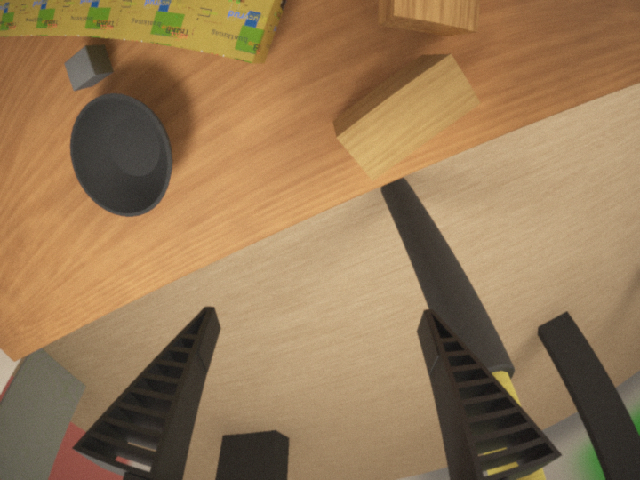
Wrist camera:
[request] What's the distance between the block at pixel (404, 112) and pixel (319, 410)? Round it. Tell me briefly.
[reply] Roughly 6 ft.
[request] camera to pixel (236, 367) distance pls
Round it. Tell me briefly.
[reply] Pixel (236, 367) sits about 5 ft away.
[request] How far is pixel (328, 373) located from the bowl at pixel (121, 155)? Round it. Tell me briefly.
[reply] My estimate is 5 ft.
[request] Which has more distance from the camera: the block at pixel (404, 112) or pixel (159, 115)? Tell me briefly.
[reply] Pixel (159, 115) lies farther out.
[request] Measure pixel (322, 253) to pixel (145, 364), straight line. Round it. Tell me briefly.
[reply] Approximately 4 ft.
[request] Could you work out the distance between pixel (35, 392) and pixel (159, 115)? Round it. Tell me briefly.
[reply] roughly 8 ft
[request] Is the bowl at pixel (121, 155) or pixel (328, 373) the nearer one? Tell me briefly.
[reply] The bowl at pixel (121, 155), by the look of it.
